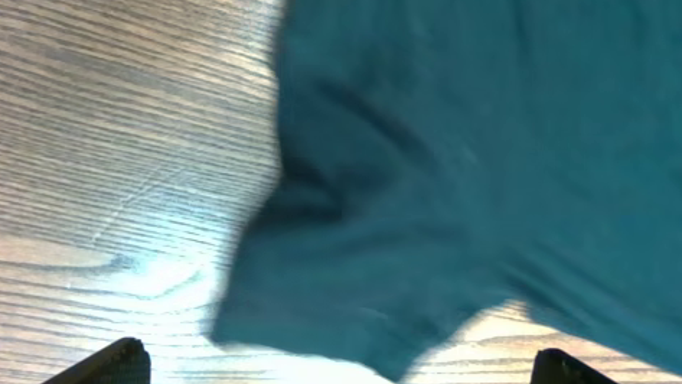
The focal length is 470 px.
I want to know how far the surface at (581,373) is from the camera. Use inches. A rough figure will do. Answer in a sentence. The surface at (581,373) lies at roughly 3 inches from the camera.
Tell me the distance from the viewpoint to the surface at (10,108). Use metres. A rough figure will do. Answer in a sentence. Relative to the camera, the surface at (10,108) sits at a depth of 0.19 metres.
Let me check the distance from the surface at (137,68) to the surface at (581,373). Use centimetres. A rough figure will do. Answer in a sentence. As the crow flies, the surface at (137,68) to the surface at (581,373) is 19 centimetres.
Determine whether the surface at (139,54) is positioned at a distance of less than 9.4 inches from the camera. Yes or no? Yes
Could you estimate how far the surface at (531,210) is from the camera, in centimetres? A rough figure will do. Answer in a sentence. The surface at (531,210) sits 24 centimetres from the camera.
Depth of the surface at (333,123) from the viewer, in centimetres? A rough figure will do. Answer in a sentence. Along the camera's viewing axis, the surface at (333,123) is 21 centimetres out.
